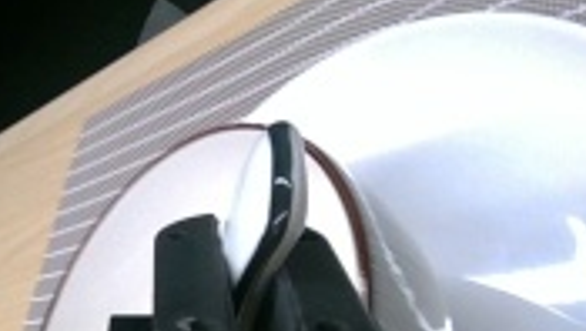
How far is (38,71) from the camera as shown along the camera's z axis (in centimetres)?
127.7

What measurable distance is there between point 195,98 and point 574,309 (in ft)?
0.689

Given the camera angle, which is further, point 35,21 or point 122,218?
point 35,21

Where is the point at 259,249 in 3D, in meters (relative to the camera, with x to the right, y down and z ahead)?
(-0.004, 0.010, 0.086)

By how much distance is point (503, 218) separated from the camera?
0.195 metres

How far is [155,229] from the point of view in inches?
7.61

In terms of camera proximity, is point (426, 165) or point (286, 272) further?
point (426, 165)

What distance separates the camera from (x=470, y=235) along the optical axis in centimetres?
19.9

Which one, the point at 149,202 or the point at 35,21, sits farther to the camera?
the point at 35,21

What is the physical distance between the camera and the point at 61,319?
0.197 meters

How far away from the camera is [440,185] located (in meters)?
0.212

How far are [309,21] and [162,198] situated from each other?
0.140m

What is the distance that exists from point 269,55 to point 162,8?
1285 millimetres

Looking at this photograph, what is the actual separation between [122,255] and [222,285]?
0.121 metres

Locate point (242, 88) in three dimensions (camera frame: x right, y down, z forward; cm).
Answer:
(-2.3, -3.3, 31.8)

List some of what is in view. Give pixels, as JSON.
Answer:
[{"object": "white spoon", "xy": [276, 208]}]

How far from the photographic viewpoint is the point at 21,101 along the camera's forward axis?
4.083 feet

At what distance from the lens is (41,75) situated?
1.281 meters
